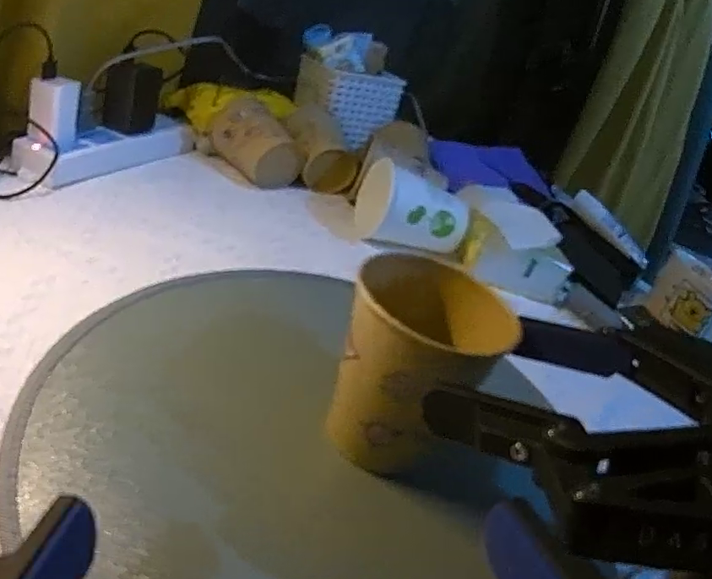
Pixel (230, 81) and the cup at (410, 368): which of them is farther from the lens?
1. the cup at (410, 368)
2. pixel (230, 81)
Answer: 2. pixel (230, 81)
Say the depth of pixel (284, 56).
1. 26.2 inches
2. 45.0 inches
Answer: 1. 26.2 inches
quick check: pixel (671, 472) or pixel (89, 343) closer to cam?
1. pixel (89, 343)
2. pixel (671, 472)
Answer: 2. pixel (671, 472)
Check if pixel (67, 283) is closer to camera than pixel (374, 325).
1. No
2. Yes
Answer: 1. No
